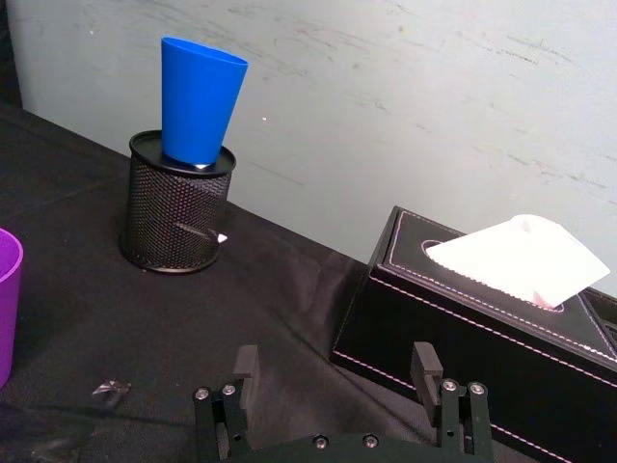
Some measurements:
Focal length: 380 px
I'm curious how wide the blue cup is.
Approximately 2.0 inches
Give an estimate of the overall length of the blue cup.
Approximately 3.7 inches
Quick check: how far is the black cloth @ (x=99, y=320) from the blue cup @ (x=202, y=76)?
Approximately 7.2 inches
